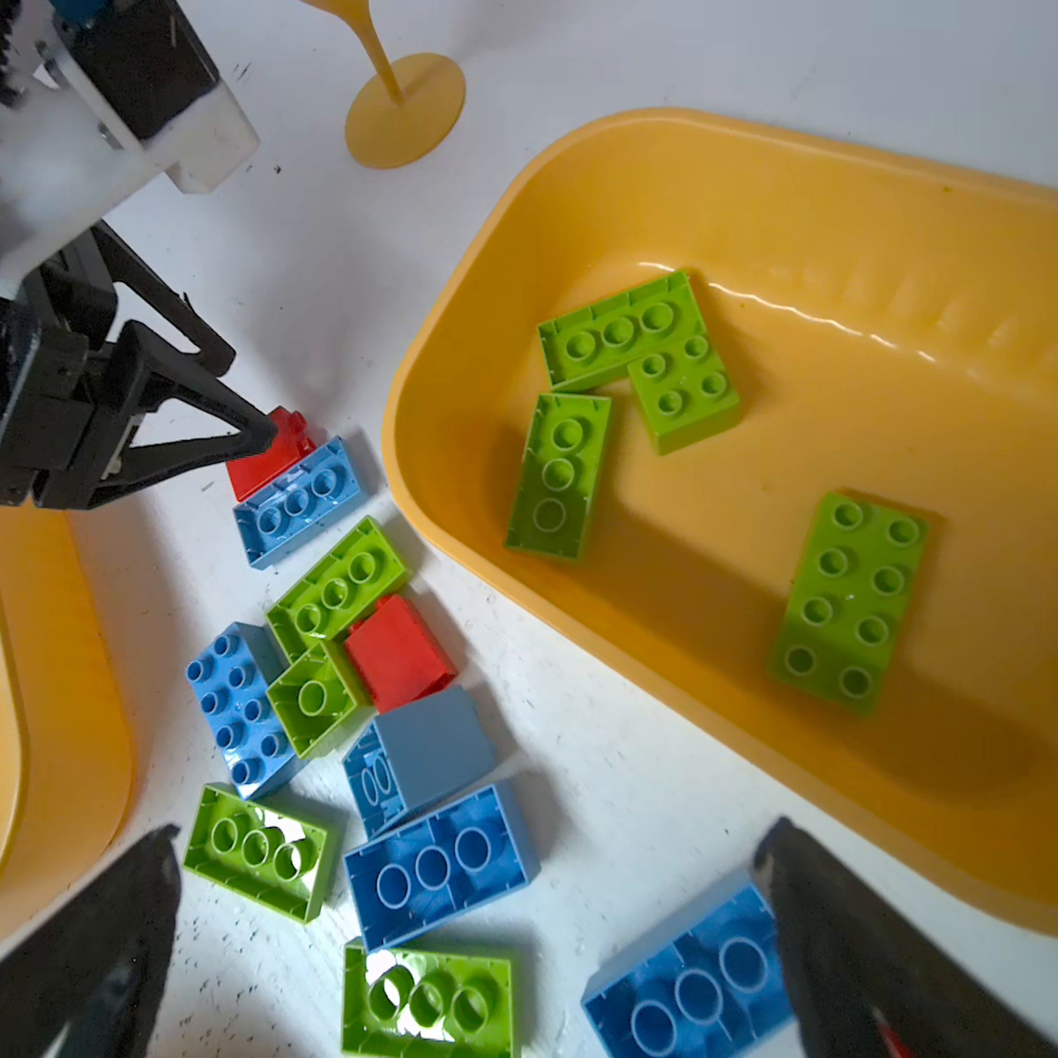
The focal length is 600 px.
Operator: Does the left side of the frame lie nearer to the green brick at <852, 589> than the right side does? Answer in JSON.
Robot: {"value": "no"}
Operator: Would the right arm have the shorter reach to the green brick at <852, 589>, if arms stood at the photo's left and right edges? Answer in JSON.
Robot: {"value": "yes"}
